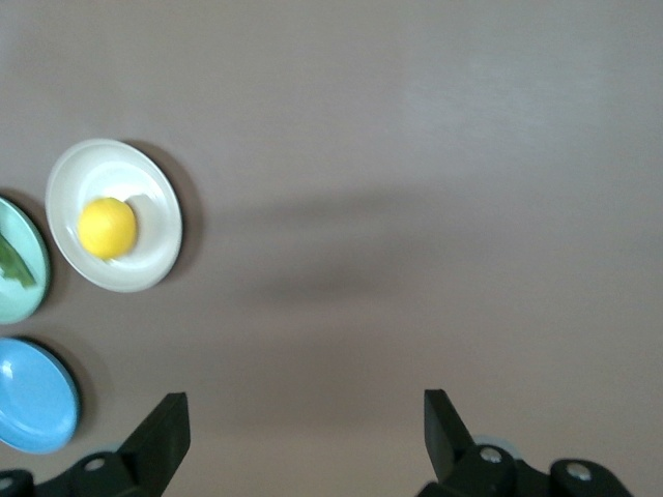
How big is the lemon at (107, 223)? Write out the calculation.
Real size ≈ 8.0 cm
Edge pixels: (107, 197), (107, 260)
Size in pixels = 260 - 197 = 63 px
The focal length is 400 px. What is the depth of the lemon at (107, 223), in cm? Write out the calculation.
Depth = focal length * real size / size in pixels = 400 * 8.0 / 63 = 50.8 cm
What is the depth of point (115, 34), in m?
0.49
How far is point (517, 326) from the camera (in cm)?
47.0
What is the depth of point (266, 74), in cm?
46.1
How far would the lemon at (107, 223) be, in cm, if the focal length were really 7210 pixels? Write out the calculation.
Depth = focal length * real size / size in pixels = 7210 * 8.0 / 63 = 915.6 cm
